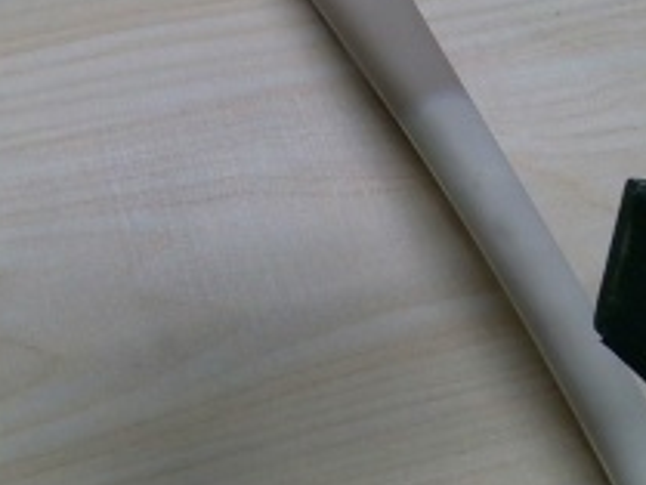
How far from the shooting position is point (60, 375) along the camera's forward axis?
0.474ft

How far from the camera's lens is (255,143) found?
0.163 m

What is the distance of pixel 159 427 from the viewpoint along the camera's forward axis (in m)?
0.144

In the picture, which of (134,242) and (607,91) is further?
(607,91)

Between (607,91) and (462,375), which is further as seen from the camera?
(607,91)

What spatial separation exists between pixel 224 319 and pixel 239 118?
0.050 metres

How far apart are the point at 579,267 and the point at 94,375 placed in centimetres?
11.2

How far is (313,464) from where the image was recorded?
5.70 inches

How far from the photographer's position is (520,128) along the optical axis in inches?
6.72

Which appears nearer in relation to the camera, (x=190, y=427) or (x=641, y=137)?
(x=190, y=427)

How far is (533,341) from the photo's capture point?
15.6cm

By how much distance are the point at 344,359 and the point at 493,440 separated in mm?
35

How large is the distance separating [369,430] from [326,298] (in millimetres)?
30

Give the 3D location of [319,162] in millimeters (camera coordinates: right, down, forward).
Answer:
(-1, -20, 164)

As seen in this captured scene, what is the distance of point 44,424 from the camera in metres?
0.141

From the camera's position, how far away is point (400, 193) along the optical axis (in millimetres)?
163

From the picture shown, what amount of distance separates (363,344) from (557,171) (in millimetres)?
63

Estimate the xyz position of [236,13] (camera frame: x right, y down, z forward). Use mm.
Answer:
(-23, -60, 173)

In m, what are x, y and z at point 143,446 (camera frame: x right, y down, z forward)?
(-0.039, 0.044, 0.142)

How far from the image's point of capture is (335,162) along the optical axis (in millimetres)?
164
